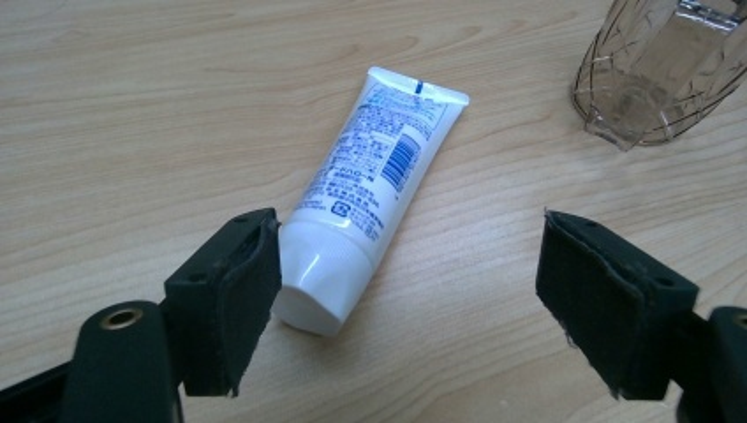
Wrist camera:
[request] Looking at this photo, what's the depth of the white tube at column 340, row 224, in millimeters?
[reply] 137
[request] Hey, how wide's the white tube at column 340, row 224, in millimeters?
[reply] 38
